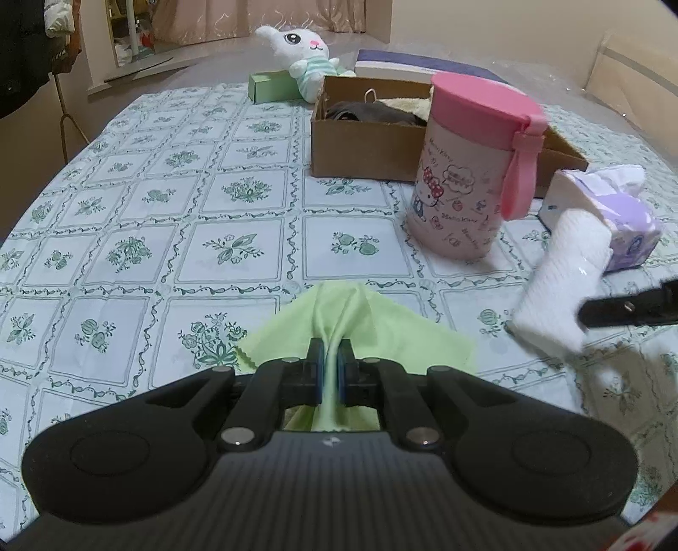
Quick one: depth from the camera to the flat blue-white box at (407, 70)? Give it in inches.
19.5 in

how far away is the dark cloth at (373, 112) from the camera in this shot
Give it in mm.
339 mm

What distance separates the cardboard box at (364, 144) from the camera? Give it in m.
0.290 m

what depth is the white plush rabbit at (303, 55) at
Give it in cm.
43.9 cm

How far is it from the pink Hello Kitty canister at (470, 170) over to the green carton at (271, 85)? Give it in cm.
44.1 cm

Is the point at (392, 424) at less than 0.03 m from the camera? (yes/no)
No

